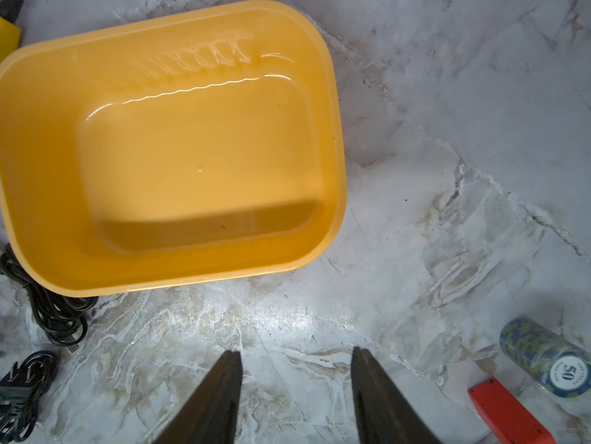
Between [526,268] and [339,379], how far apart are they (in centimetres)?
19.8

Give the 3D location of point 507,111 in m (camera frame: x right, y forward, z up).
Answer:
(0.183, 0.212, 0.088)

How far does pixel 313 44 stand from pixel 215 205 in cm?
14.5

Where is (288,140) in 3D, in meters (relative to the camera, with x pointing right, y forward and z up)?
(-0.006, 0.222, 0.068)

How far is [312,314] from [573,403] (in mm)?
260

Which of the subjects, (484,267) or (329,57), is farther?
(484,267)

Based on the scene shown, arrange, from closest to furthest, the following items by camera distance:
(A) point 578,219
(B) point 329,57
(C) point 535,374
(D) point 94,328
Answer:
(B) point 329,57
(C) point 535,374
(A) point 578,219
(D) point 94,328

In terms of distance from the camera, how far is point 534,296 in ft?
0.743

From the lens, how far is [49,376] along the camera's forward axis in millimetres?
253

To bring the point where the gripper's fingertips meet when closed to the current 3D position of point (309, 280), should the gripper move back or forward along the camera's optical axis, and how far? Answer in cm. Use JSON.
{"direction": "forward", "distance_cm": 14.2}

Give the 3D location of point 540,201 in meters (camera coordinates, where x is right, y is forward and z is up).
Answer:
(0.217, 0.218, 0.017)

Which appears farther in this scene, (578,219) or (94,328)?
(94,328)

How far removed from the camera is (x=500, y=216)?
22.1 centimetres

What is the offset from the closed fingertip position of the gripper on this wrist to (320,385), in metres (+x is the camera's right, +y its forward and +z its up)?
(0.023, 0.152, -0.101)

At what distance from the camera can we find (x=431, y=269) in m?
0.229

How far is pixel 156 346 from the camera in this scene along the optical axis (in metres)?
0.253

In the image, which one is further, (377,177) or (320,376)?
(320,376)

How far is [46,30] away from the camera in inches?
8.97

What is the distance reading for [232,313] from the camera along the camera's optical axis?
0.245m

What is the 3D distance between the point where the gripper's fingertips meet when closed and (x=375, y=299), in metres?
0.159

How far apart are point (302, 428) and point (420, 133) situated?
28.9 cm

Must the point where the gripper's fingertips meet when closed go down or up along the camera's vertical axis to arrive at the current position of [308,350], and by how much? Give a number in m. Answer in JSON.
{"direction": "down", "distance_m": 0.067}

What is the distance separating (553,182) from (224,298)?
12.36 inches

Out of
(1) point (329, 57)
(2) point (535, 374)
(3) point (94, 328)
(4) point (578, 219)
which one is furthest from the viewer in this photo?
(3) point (94, 328)

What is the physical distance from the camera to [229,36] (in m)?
0.174

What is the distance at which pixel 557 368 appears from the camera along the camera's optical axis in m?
0.188

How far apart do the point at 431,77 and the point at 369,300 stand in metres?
0.193
